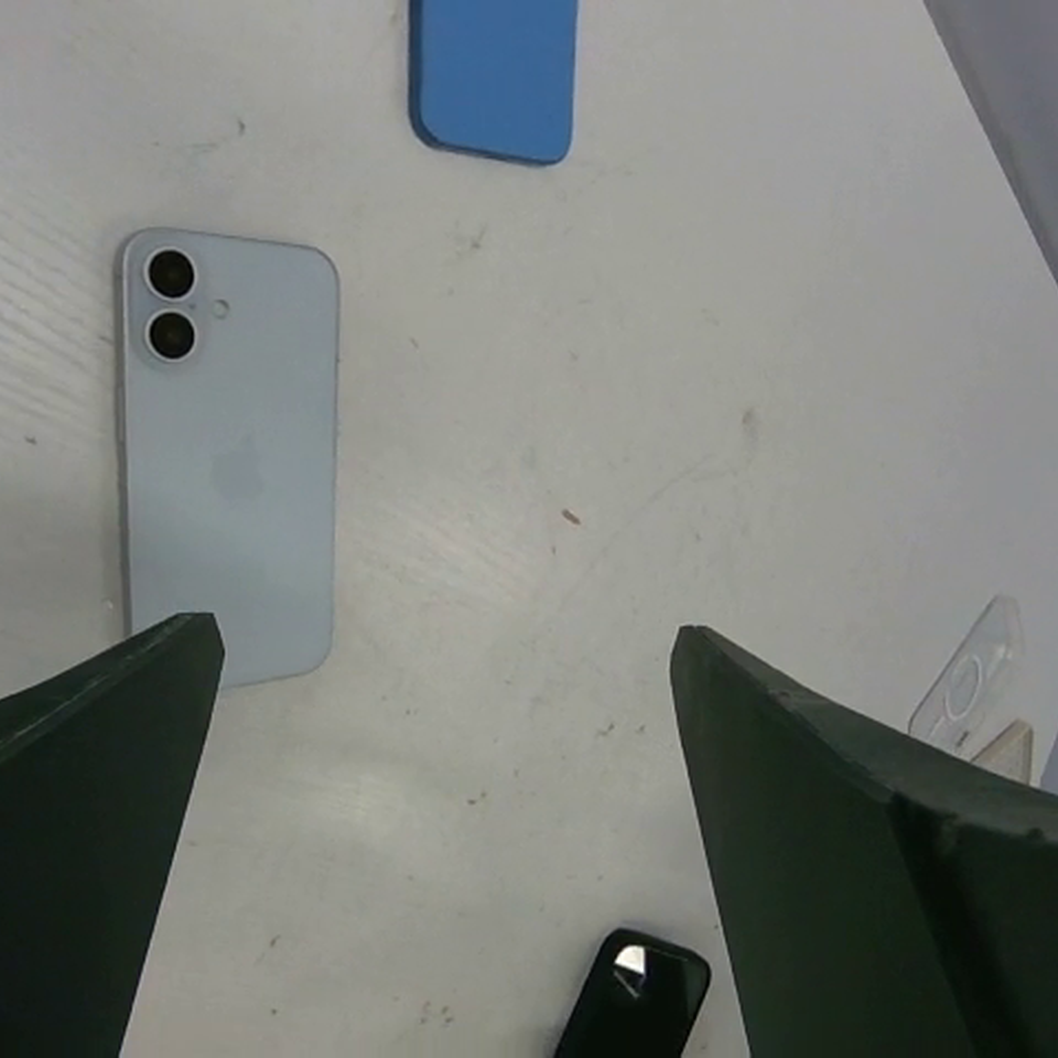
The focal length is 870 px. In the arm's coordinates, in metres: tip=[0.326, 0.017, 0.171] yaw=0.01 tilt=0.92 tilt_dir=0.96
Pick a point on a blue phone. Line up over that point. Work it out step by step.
Blue phone: pixel (492, 60)
Where the gripper would land: (159, 519)
Gap right in the picture ~ 0.122 m
Gap up in the picture ~ 0.156 m
Picture right, in the arm's axes = (cos(yaw), sin(yaw)) = (cos(0.01), sin(0.01)) = (1.000, 0.010)
Picture up, in the arm's axes = (-sin(yaw), cos(yaw)) = (-0.010, 1.000)
Move = gap right * picture right + gap up * picture up = 0.122 * (1.000, 0.010) + 0.156 * (-0.010, 1.000) = (0.120, 0.157) m
Goal = tip + move = (0.326, 0.017) + (0.120, 0.157) = (0.446, 0.174) m
Distance to move = sqrt(0.120**2 + 0.157**2) = 0.198 m
Lined up before the move (within 0.02 m)? 0.198 >= 0.02, so no
